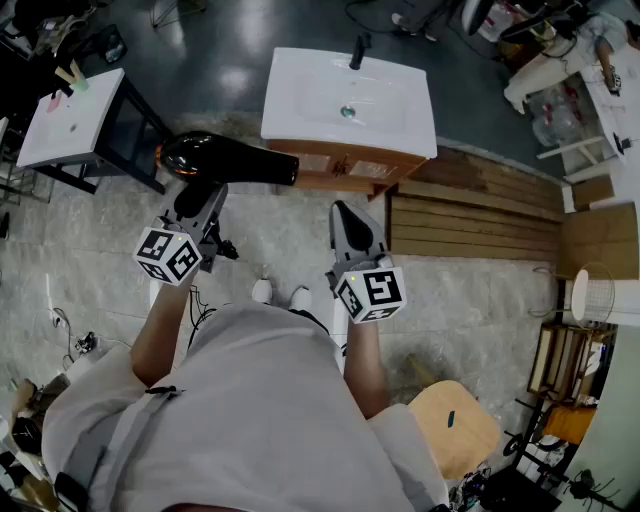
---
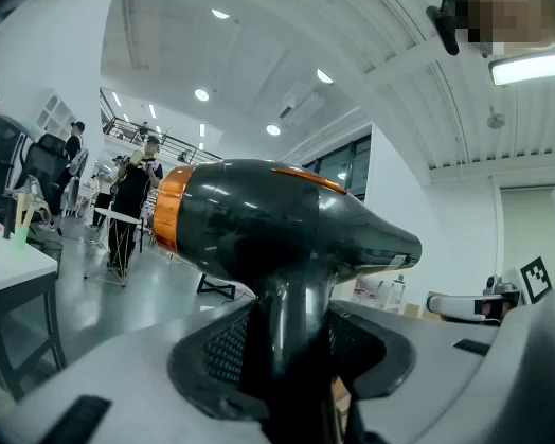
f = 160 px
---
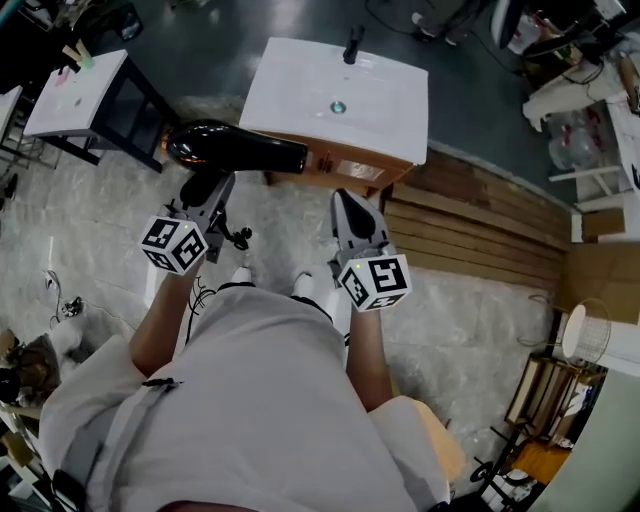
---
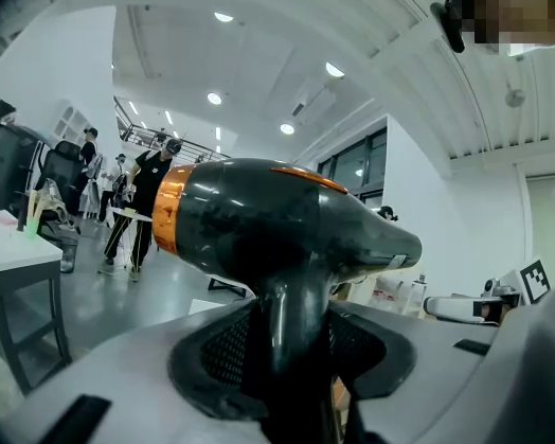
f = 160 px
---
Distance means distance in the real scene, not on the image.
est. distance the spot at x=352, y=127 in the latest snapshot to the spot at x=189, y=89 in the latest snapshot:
6.0 m
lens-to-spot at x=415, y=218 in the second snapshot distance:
2.0 m
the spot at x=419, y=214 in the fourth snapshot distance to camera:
2.0 m
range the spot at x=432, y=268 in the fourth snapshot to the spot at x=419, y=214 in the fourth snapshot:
0.9 m
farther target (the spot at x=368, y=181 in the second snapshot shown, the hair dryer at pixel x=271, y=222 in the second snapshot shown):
The spot at x=368, y=181 in the second snapshot shown
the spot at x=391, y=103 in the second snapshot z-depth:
1.2 m
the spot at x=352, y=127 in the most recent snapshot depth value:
4.2 m
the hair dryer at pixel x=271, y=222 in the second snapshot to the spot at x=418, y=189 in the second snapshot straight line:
3.2 m
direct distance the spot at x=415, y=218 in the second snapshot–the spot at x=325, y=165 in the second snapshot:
3.9 m
